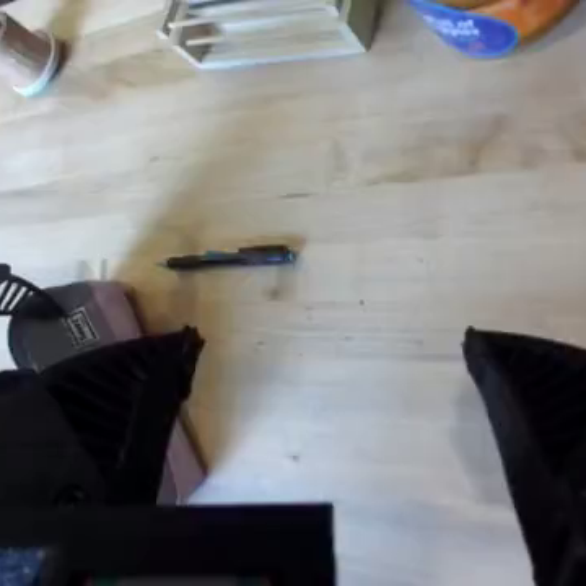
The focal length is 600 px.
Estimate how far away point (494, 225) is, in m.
0.41
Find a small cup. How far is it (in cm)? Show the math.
Position in the image: (23, 54)
Edges: (2, 75), (32, 31)
Size in the image = sqrt((32 - 2)^2 + (75 - 31)^2) = 53 px
Actual size: about 6.1 cm
Distance = focal length * actual size / size in the image = 600 * 6.1 / 53 = 69.1 cm
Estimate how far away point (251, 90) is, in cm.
54.8
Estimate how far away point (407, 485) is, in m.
0.40
